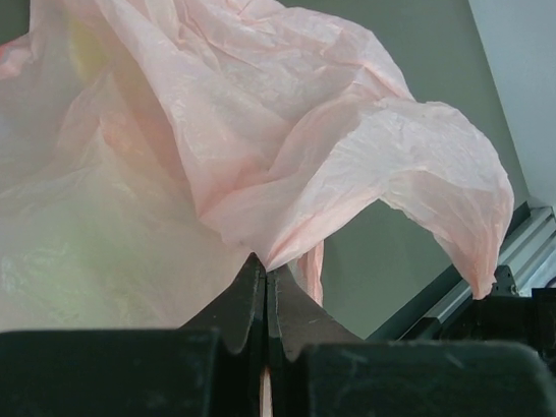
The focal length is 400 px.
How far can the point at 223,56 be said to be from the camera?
20.5cm

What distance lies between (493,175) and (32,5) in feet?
0.97

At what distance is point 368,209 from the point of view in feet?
1.42

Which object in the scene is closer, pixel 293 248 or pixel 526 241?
pixel 293 248

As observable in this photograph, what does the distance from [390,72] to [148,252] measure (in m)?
0.20

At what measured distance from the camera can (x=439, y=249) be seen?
1.643 feet

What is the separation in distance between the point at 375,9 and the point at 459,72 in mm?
185

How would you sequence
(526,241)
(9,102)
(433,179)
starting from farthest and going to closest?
(526,241), (9,102), (433,179)

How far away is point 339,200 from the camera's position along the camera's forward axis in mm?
153

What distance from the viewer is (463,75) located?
59.3 cm

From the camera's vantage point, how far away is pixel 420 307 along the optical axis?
0.47 m

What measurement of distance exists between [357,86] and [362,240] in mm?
243

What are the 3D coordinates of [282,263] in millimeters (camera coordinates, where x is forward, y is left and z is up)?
(131, -1, -18)

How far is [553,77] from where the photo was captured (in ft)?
2.05

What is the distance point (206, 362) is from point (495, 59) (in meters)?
0.78

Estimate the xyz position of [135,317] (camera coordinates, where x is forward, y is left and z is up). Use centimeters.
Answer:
(27.2, 9.9, -7.6)

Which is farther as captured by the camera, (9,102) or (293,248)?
(9,102)

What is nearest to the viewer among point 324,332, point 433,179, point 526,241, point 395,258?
point 324,332

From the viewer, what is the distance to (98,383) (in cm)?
3.1

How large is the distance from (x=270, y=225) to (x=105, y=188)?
0.17 meters

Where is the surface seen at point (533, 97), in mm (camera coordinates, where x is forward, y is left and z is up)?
(654, -413, 181)

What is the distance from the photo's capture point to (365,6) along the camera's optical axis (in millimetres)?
474

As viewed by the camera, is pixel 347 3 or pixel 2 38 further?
pixel 347 3
